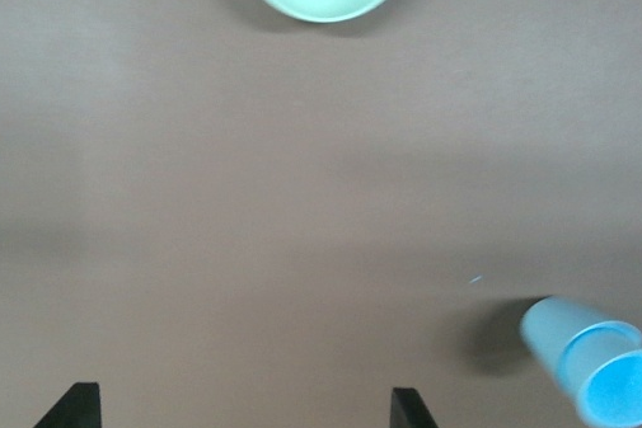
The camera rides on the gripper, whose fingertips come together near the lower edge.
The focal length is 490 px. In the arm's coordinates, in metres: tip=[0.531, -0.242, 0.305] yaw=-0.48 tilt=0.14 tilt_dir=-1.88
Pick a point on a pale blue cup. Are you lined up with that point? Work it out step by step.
Pale blue cup: pixel (619, 381)
Going straight down, the gripper lands at: (258, 220)
Gap right in the image ≈ 0.303 m
Gap up in the image ≈ -0.130 m
Image right, in the arm's axes = (cos(yaw), sin(yaw)) = (cos(-0.48), sin(-0.48)) = (0.887, -0.462)
Image up, in the arm's axes = (-sin(yaw), cos(yaw)) = (0.462, 0.887)
Move = gap right * image right + gap up * image up = 0.303 * (0.887, -0.462) + (-0.130) * (0.462, 0.887) = (0.209, -0.255) m
Target = tip + move = (0.531, -0.242) + (0.209, -0.255) = (0.740, -0.497) m
Distance to move = sqrt(0.209^2 + (-0.255)^2) = 0.330 m
Lined up (within 0.02 m)? 0.330 >= 0.02, so no
